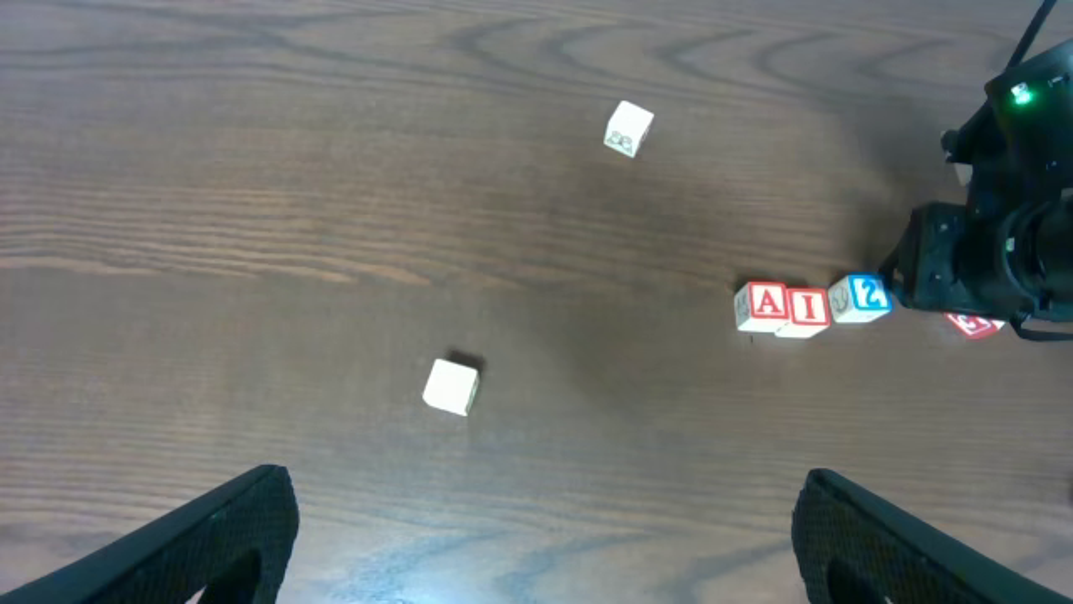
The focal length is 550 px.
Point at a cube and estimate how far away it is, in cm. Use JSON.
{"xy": [761, 316], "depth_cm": 40.5}
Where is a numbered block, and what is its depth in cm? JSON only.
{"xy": [810, 312], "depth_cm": 40.7}
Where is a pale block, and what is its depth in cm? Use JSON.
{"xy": [448, 395], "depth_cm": 38.0}
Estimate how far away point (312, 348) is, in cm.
41.7
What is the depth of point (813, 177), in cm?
48.4
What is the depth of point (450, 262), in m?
0.445
